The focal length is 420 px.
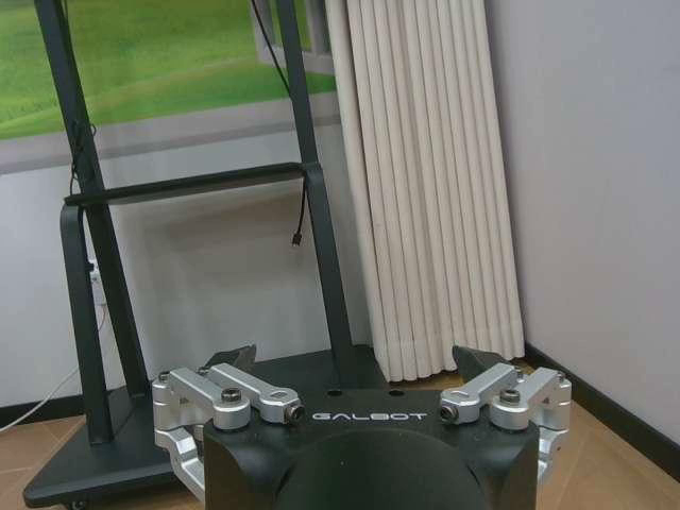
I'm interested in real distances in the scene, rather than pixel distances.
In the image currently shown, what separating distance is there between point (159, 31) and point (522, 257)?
1.09m

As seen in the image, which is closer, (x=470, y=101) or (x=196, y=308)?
(x=470, y=101)

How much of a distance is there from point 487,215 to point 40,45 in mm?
1194

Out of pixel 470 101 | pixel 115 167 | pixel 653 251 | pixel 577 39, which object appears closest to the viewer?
pixel 653 251

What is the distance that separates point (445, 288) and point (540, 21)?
0.60m

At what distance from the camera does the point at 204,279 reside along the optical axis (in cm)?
115.7

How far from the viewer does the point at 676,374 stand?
0.65 metres

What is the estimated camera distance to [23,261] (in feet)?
3.68

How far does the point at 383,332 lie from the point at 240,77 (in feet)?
2.48

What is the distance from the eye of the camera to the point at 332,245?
892 mm

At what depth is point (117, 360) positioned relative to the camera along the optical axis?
1.18 metres

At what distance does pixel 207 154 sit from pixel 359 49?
0.47m

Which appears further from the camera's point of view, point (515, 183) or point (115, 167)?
point (115, 167)

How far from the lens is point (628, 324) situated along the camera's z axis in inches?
28.70

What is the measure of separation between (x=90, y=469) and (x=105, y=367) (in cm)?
45.9

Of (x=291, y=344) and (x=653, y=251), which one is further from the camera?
(x=291, y=344)

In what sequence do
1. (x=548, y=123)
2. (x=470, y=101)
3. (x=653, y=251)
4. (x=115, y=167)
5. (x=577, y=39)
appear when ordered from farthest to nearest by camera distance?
(x=115, y=167), (x=470, y=101), (x=548, y=123), (x=577, y=39), (x=653, y=251)

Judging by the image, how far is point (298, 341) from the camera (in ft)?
3.93

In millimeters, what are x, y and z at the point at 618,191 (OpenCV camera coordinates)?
(480, -113, 694)

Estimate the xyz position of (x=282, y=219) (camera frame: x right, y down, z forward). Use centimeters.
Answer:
(-14.2, -10.7, 114.3)

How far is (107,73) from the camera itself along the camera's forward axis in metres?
1.06

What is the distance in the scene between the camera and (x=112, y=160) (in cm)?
109.6

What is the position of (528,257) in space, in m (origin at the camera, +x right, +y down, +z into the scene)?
(0.478, -0.002, 1.019)
